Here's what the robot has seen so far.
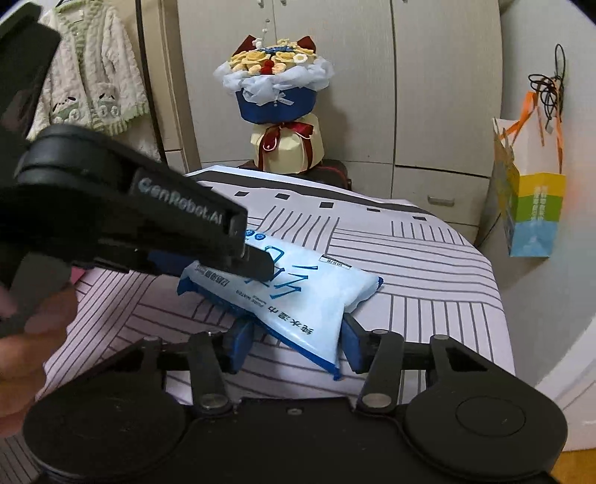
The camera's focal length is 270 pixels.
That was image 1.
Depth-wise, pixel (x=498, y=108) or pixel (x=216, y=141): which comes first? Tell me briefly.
Going with pixel (x=498, y=108).

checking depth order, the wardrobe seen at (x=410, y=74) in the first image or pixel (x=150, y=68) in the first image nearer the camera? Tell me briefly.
Pretty sure it's the wardrobe seen at (x=410, y=74) in the first image.

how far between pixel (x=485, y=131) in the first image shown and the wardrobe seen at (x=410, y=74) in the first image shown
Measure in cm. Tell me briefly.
Somewhere around 29.9 cm.

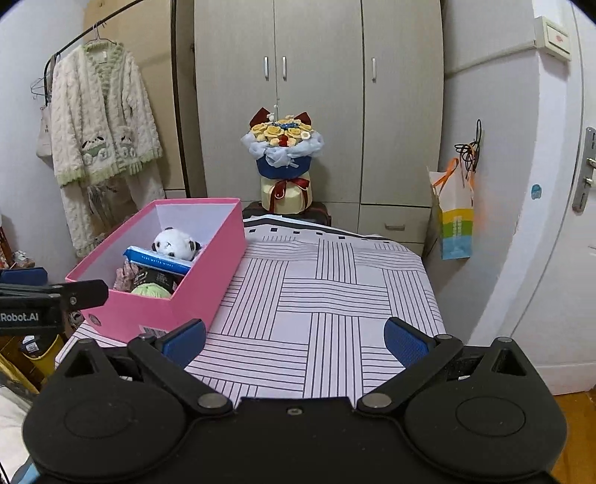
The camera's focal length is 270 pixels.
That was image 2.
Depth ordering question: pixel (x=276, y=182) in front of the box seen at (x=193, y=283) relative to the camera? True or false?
false

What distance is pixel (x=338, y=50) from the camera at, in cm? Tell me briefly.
I'd estimate 86.7 cm.

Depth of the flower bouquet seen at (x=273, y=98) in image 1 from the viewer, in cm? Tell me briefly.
Somewhere near 54.6 cm.

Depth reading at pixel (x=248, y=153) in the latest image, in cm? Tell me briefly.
About 113.7 cm from the camera.

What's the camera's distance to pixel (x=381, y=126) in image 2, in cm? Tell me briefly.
Approximately 101.8 cm.

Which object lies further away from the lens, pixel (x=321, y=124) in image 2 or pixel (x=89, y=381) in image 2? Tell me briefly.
I think pixel (x=321, y=124) in image 2.

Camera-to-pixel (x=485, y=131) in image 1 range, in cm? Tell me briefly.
65.0 cm or so.

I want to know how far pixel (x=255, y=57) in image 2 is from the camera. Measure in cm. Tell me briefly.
I'd say 91.1 cm.

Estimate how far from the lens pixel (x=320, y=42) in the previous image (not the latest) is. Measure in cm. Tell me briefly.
63.7 cm.

